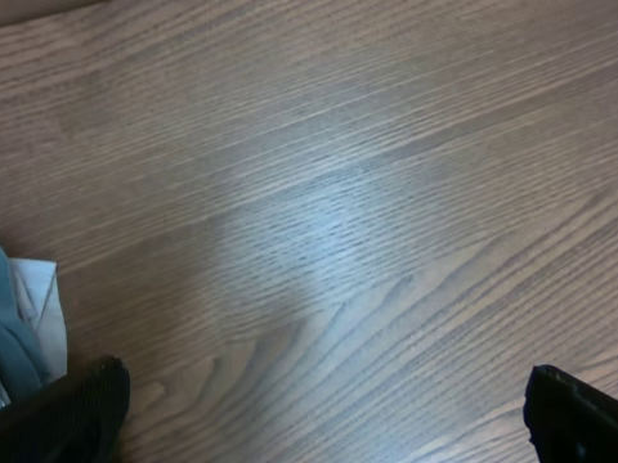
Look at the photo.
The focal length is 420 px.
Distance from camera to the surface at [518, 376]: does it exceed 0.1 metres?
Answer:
yes
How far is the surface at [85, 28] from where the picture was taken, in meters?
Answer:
0.289 metres
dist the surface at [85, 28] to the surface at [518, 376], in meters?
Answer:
0.398 metres
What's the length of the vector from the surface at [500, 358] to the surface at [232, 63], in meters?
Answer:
0.294 metres
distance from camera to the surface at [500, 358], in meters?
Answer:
0.309 metres
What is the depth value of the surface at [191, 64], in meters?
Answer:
0.297 metres
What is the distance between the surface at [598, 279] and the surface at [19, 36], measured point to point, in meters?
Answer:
0.459 metres
